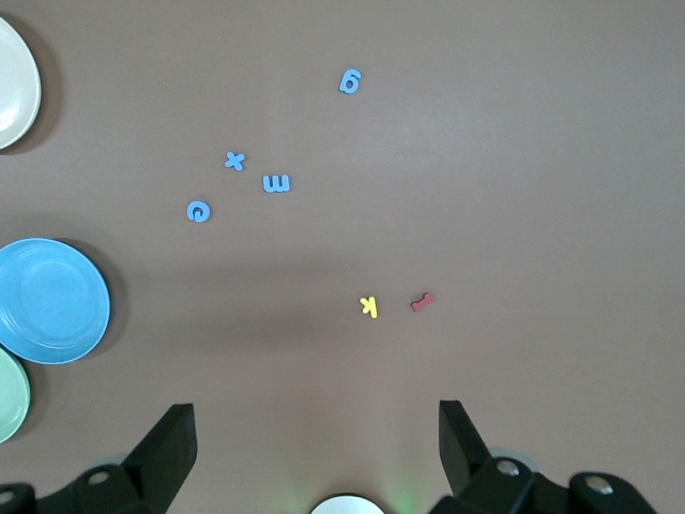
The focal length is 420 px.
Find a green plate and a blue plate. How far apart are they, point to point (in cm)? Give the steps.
Green plate: pixel (17, 395), depth ≈ 66.3 cm
Blue plate: pixel (54, 291), depth ≈ 64.2 cm
Gap across the image ≈ 18.5 cm
Depth gap = 66.3 - 64.2 = 2.1 cm
Distance = √(gap across the image² + depth gap²) = √(18.5² + 2.1²) = 18.6 cm
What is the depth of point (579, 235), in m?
0.616
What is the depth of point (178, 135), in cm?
60.8
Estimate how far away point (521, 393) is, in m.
0.661
